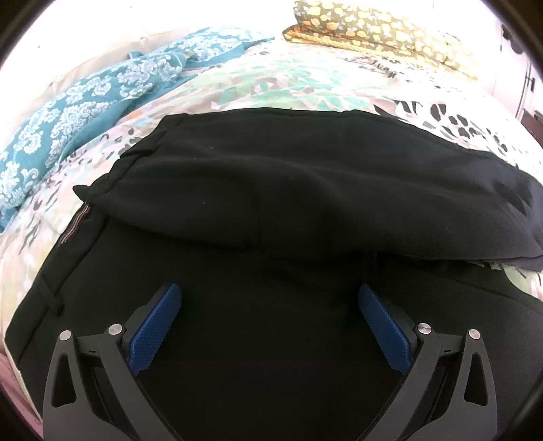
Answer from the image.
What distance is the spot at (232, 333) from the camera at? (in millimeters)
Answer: 88 mm
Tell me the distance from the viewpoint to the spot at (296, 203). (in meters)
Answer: 0.090 m
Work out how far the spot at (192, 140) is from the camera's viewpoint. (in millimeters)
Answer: 181 mm
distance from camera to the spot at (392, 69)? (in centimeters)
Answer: 42.3 cm
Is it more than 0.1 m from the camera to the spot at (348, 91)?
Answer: Yes
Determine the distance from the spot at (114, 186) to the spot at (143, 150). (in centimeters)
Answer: 5.5 cm
